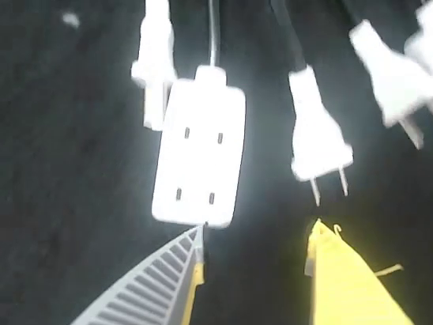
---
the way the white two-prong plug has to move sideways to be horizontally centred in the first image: left.
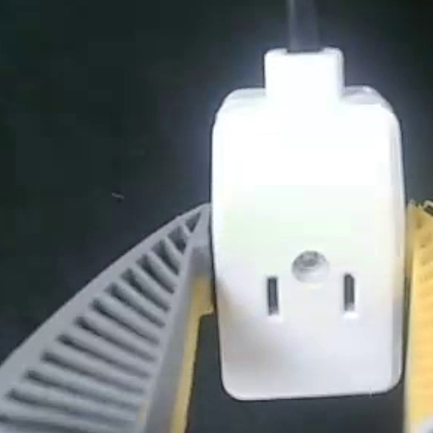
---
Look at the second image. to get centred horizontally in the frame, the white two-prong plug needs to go left.
